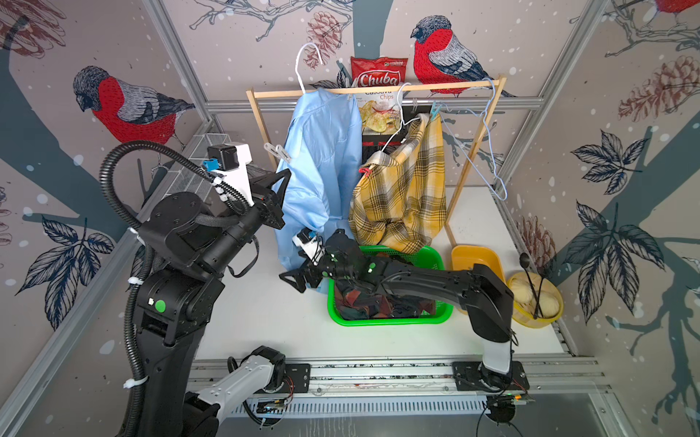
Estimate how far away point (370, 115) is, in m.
0.88
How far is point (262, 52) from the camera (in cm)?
82.5
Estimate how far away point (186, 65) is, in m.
0.83
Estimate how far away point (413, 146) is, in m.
0.73
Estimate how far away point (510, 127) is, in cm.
107.5
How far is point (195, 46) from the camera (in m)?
0.81
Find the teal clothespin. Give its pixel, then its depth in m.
(434, 112), 0.793 m
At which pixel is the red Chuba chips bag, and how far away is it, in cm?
(380, 71), 85.6 cm
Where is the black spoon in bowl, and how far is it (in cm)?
(524, 262), 89.9 cm
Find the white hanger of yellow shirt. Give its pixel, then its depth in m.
(388, 143), 0.703 m
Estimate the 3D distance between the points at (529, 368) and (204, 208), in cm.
94.2
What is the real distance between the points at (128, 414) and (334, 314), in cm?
50.5
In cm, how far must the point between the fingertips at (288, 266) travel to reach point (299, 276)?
10.2
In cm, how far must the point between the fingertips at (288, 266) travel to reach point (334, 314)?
20.5
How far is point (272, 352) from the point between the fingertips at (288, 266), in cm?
21.8
